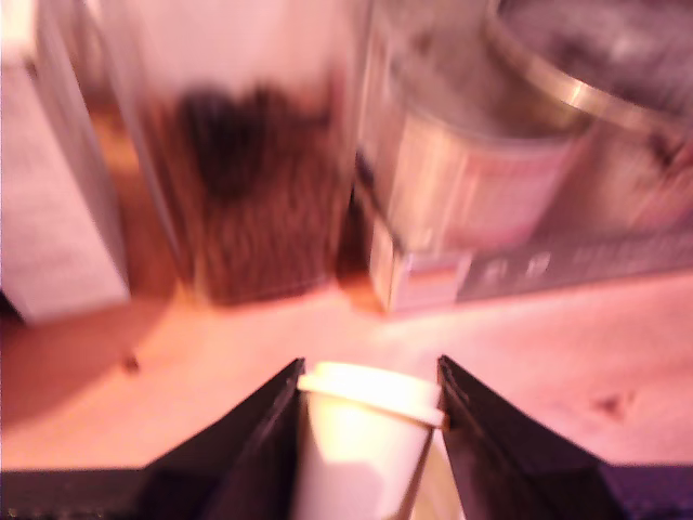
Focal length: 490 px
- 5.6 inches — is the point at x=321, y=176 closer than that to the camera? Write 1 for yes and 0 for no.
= 0
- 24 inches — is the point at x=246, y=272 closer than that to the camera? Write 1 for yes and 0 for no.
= 1
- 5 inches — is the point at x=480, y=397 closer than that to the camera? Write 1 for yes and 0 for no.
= 1
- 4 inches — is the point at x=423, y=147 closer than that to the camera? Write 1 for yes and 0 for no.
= 0
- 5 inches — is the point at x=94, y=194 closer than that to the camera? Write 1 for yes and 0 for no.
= 0
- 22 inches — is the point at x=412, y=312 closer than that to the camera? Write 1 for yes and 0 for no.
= 1
